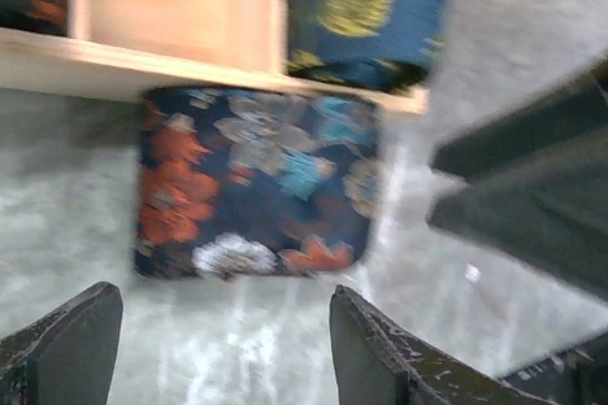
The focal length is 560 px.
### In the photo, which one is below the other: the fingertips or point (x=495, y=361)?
point (x=495, y=361)

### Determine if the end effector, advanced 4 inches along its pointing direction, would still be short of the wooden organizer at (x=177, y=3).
yes

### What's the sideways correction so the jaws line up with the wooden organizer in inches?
left by 1.0

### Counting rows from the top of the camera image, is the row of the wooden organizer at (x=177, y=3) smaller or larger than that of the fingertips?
smaller

